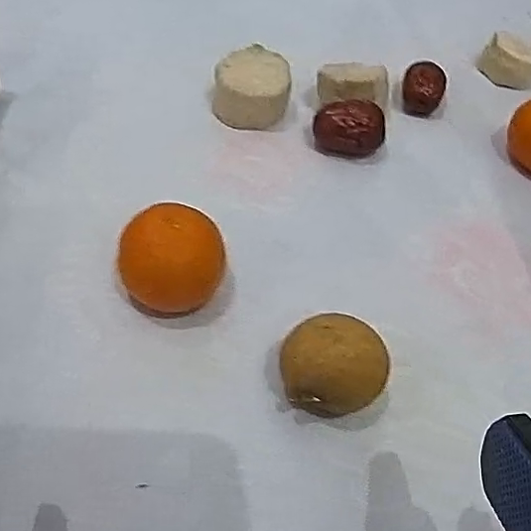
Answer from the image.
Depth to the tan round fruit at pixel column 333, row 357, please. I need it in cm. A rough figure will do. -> 15 centimeters
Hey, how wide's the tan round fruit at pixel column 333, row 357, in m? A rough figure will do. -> 0.03 meters
